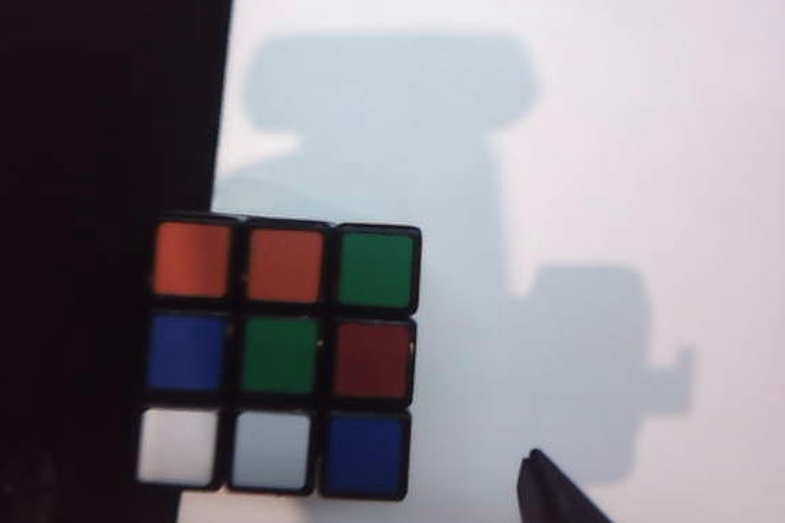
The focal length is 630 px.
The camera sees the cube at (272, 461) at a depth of 13 cm.
